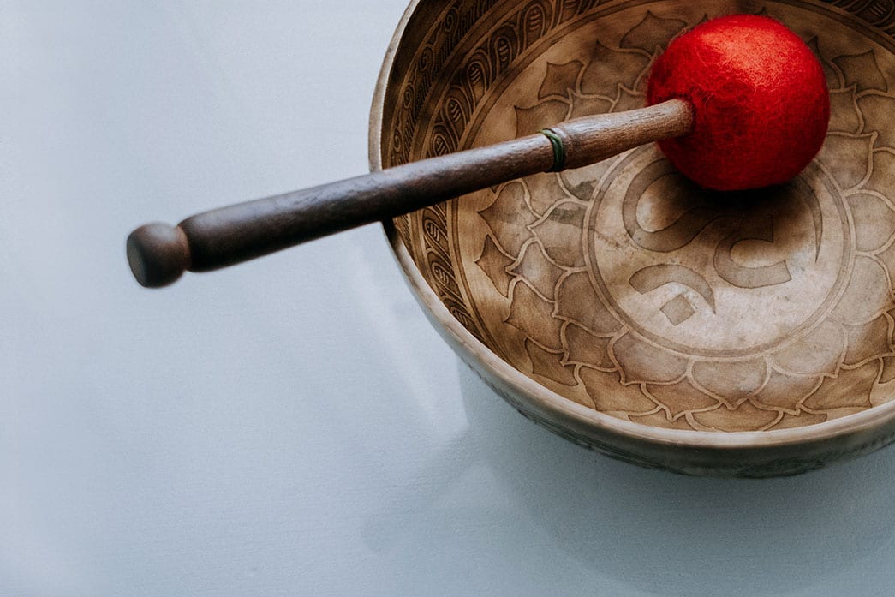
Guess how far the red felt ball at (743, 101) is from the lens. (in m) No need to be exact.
Approx. 0.47 meters

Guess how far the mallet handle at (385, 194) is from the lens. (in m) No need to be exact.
Approx. 0.40 meters

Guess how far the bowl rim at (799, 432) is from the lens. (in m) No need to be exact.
Approx. 0.37 meters

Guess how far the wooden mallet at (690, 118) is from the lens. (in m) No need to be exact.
Approx. 0.48 meters

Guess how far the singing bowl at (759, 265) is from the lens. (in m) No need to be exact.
Approx. 0.50 meters

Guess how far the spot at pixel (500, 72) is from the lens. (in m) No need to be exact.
Approx. 0.52 meters

